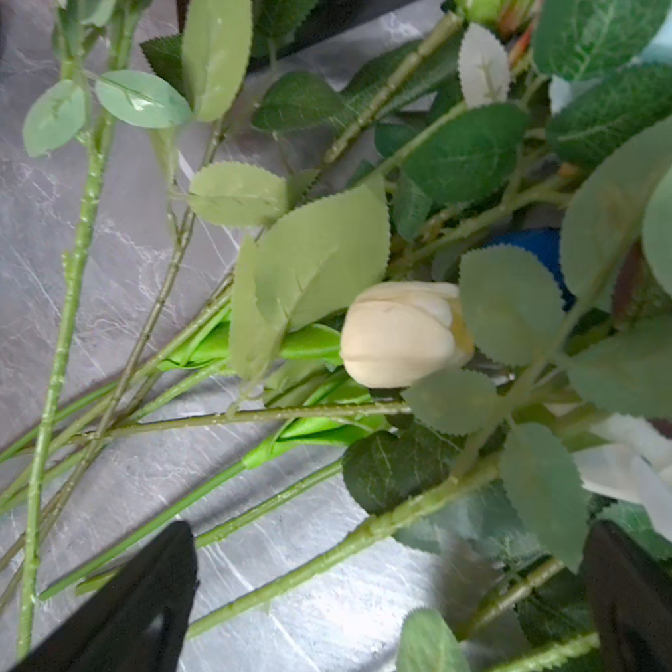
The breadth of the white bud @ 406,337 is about 0.042 m.
